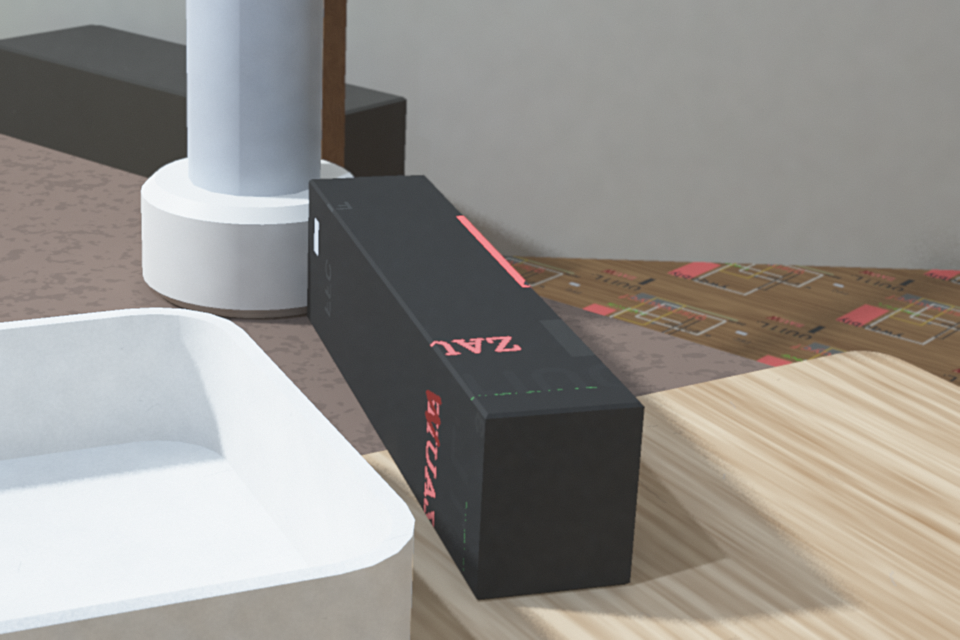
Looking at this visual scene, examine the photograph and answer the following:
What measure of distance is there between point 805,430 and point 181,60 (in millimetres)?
2338

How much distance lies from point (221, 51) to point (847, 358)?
206 mm

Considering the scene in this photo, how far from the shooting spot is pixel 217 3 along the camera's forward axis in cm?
54.3

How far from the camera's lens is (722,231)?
10.196ft

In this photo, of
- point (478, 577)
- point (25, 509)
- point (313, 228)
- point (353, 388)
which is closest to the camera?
point (478, 577)

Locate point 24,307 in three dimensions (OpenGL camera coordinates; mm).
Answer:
(-138, 4, -563)

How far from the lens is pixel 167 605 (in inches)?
12.71

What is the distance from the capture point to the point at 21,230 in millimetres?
632

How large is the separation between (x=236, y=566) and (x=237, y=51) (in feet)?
0.630

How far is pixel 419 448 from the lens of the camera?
443 millimetres

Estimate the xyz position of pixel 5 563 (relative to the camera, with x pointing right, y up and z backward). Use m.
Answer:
(-0.103, -0.053, -0.405)

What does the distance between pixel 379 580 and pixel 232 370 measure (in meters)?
0.117

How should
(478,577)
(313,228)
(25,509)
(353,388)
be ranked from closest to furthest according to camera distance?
(478,577), (25,509), (353,388), (313,228)

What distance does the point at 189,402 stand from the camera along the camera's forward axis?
46.4 centimetres

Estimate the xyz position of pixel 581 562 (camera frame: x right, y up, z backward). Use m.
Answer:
(0.022, -0.053, -0.408)

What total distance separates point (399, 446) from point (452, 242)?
64 mm

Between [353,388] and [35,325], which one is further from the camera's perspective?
[353,388]

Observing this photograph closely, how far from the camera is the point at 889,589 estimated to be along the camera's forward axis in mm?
418

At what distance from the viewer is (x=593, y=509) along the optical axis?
1.327 ft

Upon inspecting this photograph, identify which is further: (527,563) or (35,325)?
(35,325)

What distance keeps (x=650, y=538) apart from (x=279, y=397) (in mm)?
94

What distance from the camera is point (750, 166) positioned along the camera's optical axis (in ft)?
10.072
